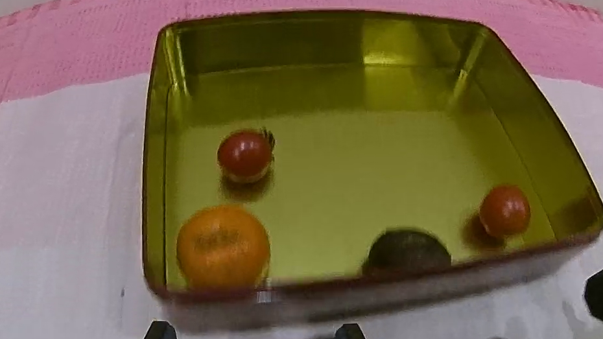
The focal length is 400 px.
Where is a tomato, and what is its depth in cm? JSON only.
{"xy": [245, 152], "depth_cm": 20.2}
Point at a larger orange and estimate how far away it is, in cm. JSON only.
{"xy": [224, 246], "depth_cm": 16.6}
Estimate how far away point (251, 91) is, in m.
0.26
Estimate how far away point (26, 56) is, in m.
0.29
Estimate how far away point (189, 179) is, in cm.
22.3
